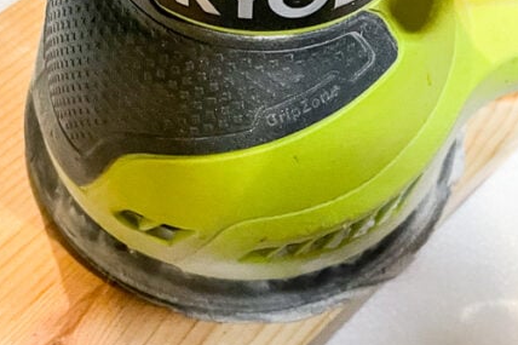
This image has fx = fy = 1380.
Question: Find the distance between point x=264, y=314 and the camera. Round it.
Answer: Roughly 42cm

Question: Find the distance between the dust-covered sander base at pixel x=225, y=289 and the camera. Round it.
Answer: Roughly 42cm

Question: Find the distance between the black rubber grip at pixel x=180, y=73 and the camera. Round it.
Answer: Roughly 35cm

Question: Find the distance between the sander vent slot at pixel x=332, y=235 and the camera. Round it.
Answer: Roughly 40cm

Question: Find the distance between point x=298, y=45 and the camera. Round it.
Answer: Roughly 35cm

Question: Find the distance between point x=295, y=299 and the camera. Round it.
Answer: Roughly 42cm

